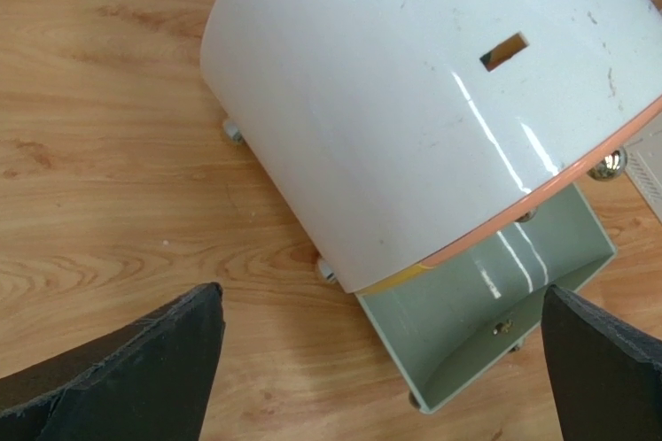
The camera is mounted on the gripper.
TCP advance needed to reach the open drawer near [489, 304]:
17.3 centimeters.
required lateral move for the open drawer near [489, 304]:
Right.
